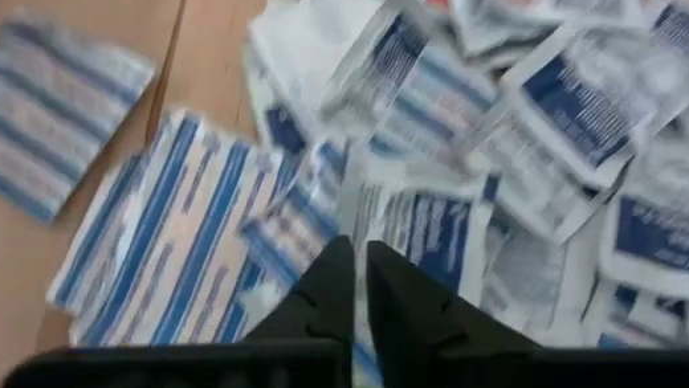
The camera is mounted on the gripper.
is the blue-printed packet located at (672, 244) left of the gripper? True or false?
false
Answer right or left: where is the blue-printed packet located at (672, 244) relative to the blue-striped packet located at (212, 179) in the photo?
right
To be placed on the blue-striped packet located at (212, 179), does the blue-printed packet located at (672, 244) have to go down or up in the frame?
up
